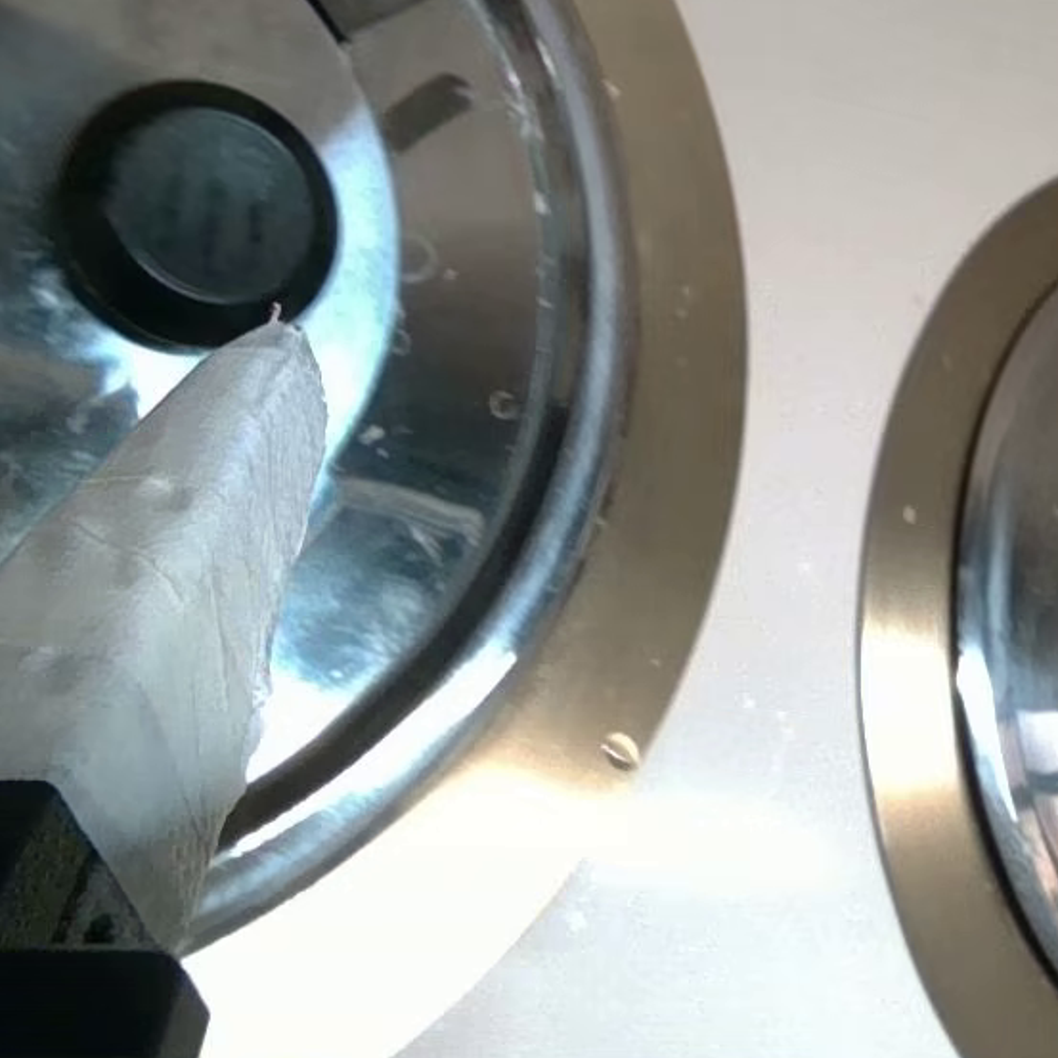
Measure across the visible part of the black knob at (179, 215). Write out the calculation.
Physical size ~ 4.8 cm
Opposite edges: (55, 260), (322, 165)
Size in the image = sqrt((322 - 55)**2 + (260 - 165)**2) = 283 px
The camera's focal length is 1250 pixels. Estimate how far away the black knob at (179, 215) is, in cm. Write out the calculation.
Distance = focal length * physical size / size in the image = 1250 * 4.8 / 283 = 21.2 cm
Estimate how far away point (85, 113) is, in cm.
21.0
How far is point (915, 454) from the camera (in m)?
0.325
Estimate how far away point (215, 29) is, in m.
0.225
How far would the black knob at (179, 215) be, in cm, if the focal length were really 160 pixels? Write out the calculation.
Distance = focal length * physical size / size in the image = 160 * 4.8 / 283 = 2.7 cm
